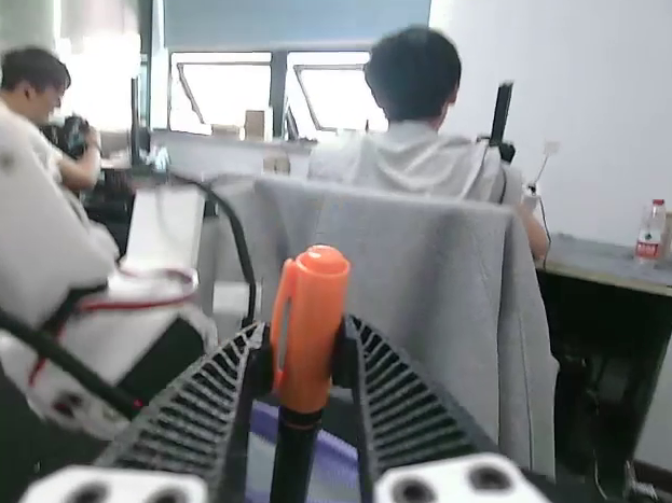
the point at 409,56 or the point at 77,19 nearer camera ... the point at 409,56
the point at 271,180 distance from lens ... 708 millimeters
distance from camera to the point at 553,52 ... 1650 millimeters
